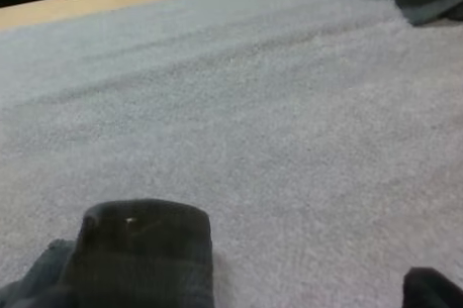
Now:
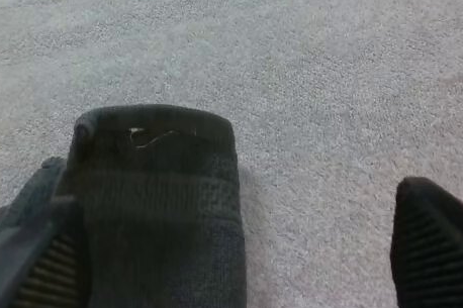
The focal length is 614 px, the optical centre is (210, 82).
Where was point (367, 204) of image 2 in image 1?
[316, 286]
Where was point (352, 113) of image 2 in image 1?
[307, 209]
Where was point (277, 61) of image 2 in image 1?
[248, 161]
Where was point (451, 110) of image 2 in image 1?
[387, 209]
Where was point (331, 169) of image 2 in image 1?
[288, 255]
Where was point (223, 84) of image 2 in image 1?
[203, 180]
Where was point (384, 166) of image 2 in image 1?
[331, 254]
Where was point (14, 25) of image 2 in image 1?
[27, 122]
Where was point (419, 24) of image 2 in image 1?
[364, 135]
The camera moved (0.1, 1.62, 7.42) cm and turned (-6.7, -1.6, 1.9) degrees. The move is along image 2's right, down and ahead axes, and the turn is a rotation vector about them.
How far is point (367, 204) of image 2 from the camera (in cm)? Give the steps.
In image 1: (316, 286)
Lens distortion: small
With the camera's turn undone = (316, 286) rotated by (6.7, 1.6, -1.9) degrees = (336, 206)
Shift in x = 336 - 367 = -31 px
Pixels from centre = 336 - 210 = 126 px
Depth = (focal length * move right - pixels from centre * move ahead) / shift = (614 * 0.1 - 126 * 7.42) / (-31) = (61.4 - 934.92) / (-31) = -873.52 / (-31) = 28.2 cm
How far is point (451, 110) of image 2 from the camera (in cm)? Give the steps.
In image 1: (387, 209)
Lens distortion: small
With the camera's turn undone = (387, 209) rotated by (6.7, 1.6, -1.9) degrees = (406, 130)
Shift in x = 406 - 451 = -45 px
Pixels from centre = 406 - 210 = 196 px
Depth = (focal length * move right - pixels from centre * move ahead) / shift = (614 * 0.1 - 196 * 7.42) / (-45) = (61.4 - 1454.32) / (-45) = -1392.92 / (-45) = 31.0 cm
